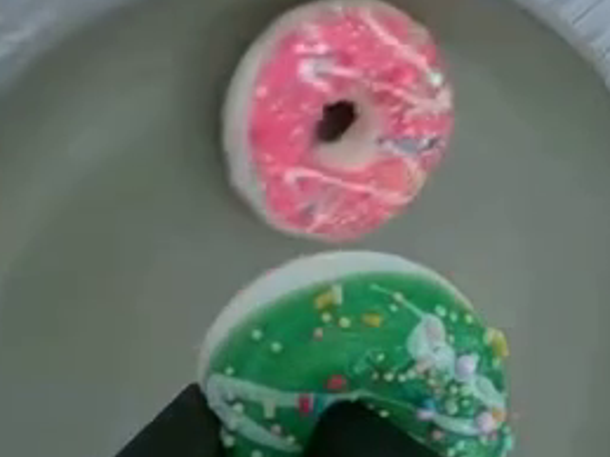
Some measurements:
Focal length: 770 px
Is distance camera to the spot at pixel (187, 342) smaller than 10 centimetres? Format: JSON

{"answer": false}

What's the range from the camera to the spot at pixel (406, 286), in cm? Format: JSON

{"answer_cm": 9.9}

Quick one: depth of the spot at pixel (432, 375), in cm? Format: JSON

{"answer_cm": 9.6}

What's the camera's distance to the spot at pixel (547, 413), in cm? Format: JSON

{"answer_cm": 22.0}

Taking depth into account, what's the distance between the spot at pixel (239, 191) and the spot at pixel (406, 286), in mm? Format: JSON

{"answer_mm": 71}

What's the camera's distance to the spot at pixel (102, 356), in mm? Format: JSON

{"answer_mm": 158}

